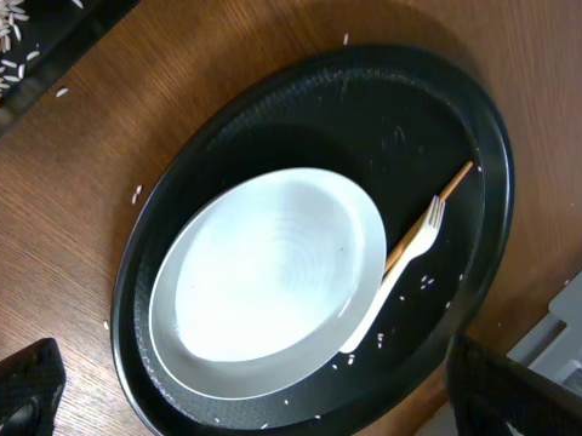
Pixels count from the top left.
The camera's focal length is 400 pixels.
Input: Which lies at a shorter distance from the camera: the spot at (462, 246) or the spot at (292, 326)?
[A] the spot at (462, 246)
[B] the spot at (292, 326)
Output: B
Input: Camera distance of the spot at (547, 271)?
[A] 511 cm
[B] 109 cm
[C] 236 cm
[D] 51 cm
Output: D
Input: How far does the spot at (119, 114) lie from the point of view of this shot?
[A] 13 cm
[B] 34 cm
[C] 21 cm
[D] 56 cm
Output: C
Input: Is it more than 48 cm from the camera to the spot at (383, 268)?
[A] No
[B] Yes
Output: A
